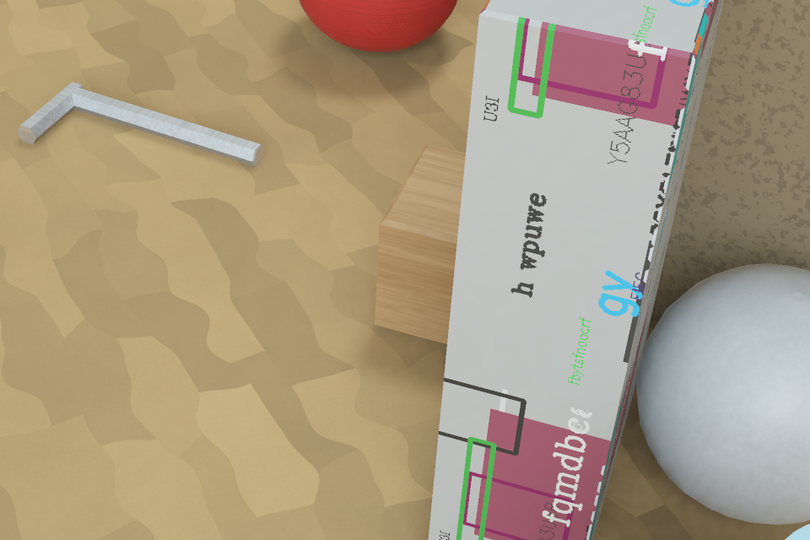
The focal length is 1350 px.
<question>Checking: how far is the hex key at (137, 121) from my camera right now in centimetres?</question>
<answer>47.5 centimeters.</answer>
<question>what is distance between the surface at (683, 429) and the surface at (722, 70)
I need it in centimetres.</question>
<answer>9.5 centimeters.</answer>
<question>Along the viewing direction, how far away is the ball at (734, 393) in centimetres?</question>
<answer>31.9 centimeters.</answer>
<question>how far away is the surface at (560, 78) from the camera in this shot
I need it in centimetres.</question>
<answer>23.8 centimeters.</answer>
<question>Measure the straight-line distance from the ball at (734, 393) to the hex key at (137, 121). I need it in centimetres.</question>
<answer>24.6 centimeters.</answer>
